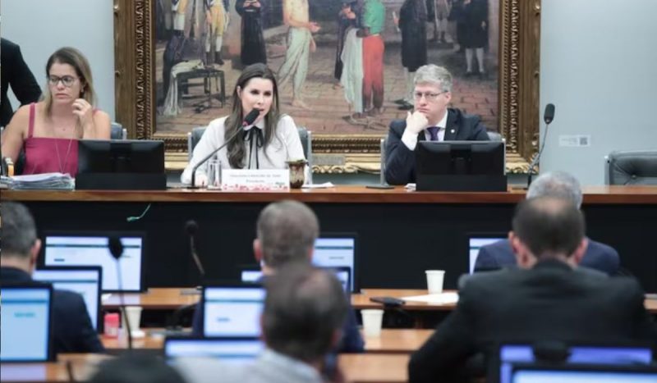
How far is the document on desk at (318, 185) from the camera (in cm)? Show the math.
Edge pixels: (301, 188), (334, 184)
True size parallel to the image plane ≈ 19.3 cm
Size in the image = √((334 − 301)² + (188 − 184)²) = 33 px
Focal length ≈ 2450 px
Depth = focal length × true size / size in the image = 2450 × 19.3 / 33 = 1432.9 cm
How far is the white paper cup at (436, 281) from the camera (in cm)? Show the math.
Edge pixels: (435, 269), (435, 293)
True size parallel to the image plane ≈ 11.2 cm
Size in the image = 293 − 269 = 24 px
Depth = focal length × true size / size in the image = 2450 × 11.2 / 24 = 1143.3 cm
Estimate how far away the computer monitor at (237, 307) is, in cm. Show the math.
Edge pixels: (201, 304), (263, 304)
True size parallel to the image plane ≈ 20.6 cm
Size in the image = 263 − 201 = 62 px
Depth = focal length × true size / size in the image = 2450 × 20.6 / 62 = 814.0 cm
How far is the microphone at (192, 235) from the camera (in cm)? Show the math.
Edge pixels: (189, 219), (203, 279)
True size parallel to the image plane ≈ 25.9 cm
Size in the image = √((203 − 189)² + (279 − 219)²) = 62 px
Depth = focal length × true size / size in the image = 2450 × 25.9 / 62 = 1023.5 cm
